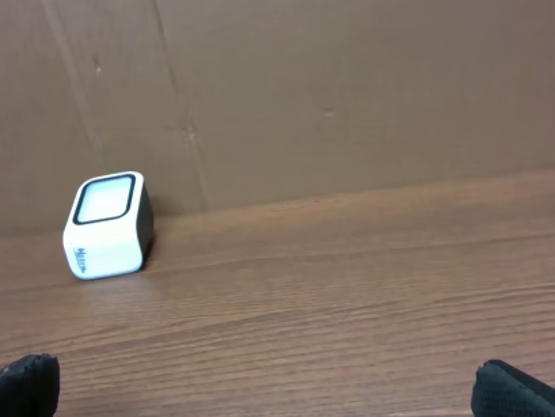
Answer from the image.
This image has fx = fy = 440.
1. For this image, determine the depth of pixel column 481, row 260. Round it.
Approximately 0.43 m.
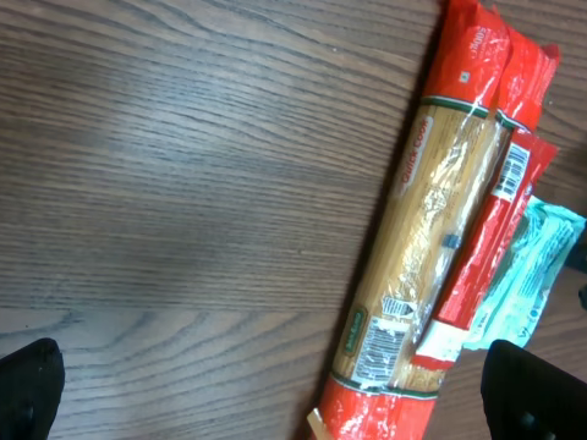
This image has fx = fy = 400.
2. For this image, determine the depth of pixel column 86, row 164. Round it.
Approximately 0.18 m.
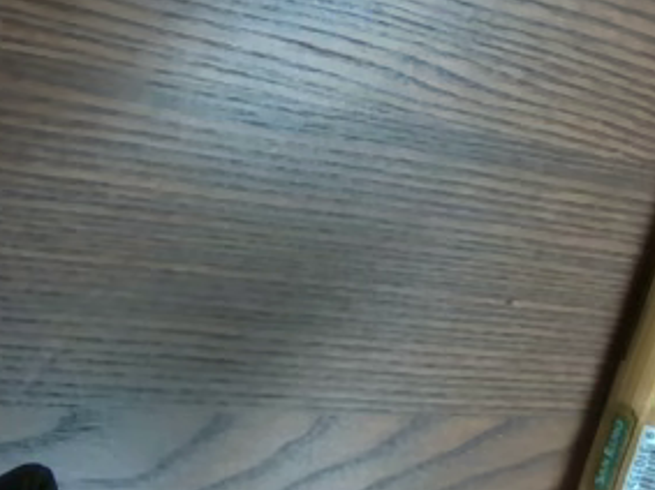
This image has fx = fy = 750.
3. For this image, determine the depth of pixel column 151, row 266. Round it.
Approximately 0.21 m.
